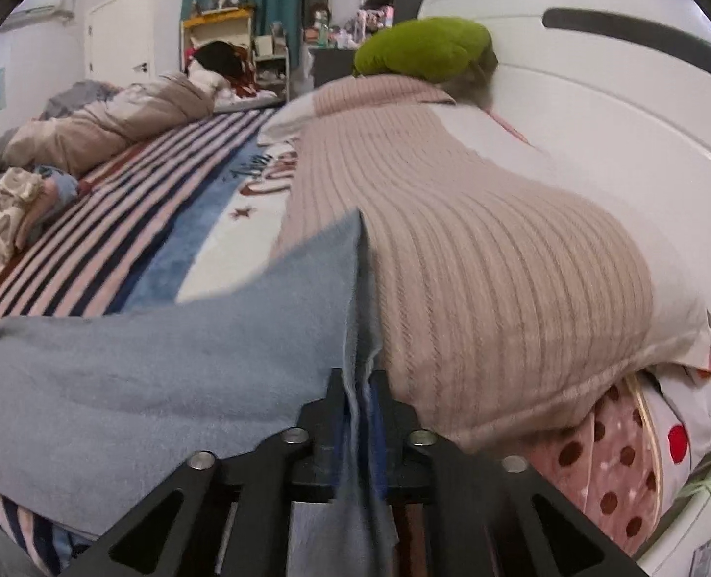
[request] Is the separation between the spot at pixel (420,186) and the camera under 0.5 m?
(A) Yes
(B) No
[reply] (A)
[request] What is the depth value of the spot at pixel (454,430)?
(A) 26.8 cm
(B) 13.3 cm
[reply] (B)
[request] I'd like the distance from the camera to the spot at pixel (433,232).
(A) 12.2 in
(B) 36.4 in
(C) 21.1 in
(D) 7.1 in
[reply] (D)
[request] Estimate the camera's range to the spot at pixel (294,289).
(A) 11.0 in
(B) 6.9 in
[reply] (B)
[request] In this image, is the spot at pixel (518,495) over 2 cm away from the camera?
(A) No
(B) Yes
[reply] (B)
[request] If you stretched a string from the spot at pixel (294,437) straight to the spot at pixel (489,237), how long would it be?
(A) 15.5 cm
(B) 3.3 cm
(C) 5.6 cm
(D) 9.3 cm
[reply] (A)
